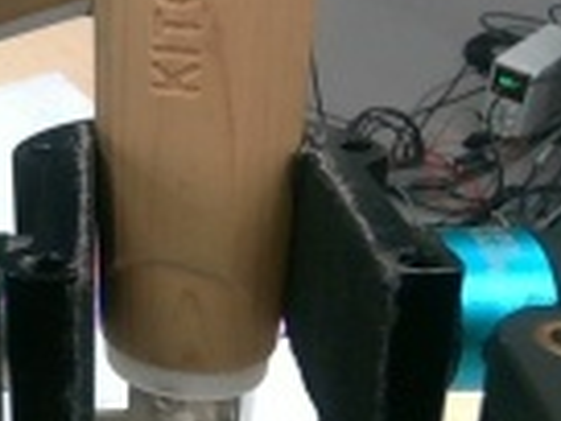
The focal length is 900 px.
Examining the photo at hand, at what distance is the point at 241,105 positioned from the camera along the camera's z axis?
0.309ft

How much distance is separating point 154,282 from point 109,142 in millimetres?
17

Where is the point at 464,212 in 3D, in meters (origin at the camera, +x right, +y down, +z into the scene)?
(0.302, 0.001, 1.629)

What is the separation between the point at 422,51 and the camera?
2089 mm

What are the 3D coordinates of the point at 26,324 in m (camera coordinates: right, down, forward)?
(-0.021, 0.010, 0.074)

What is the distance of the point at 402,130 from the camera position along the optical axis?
1801 mm

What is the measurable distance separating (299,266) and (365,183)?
1.5 cm

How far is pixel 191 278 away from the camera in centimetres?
10.1

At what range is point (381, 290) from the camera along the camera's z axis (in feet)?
0.260

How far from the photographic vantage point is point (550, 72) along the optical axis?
5.645ft

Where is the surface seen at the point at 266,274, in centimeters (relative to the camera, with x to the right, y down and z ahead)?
(-0.2, 0.7, 10.6)

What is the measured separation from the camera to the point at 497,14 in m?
2.236

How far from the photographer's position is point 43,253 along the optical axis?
0.077 metres

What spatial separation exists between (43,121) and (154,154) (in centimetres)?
57.6

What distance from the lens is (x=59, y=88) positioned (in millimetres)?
680
